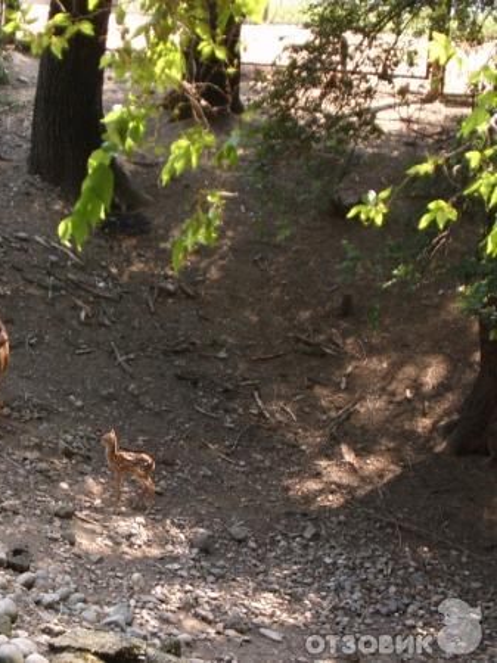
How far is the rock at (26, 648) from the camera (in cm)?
1463.7
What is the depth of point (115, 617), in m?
16.500
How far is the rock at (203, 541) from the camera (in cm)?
1965.6
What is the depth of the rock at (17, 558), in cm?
1732.0
